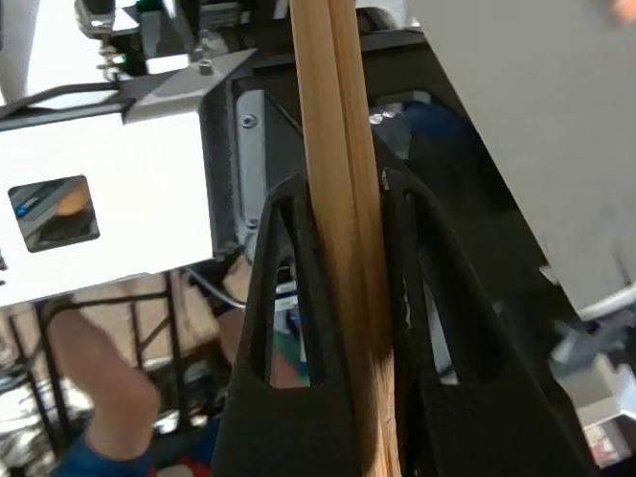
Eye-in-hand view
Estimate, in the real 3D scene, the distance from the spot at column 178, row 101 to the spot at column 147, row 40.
21.7 in
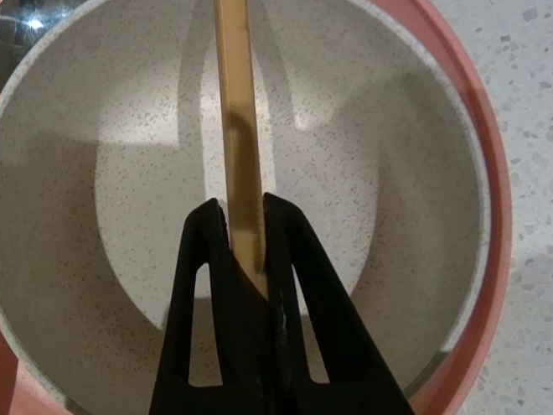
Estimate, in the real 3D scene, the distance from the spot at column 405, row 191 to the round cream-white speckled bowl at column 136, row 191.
3.2 in
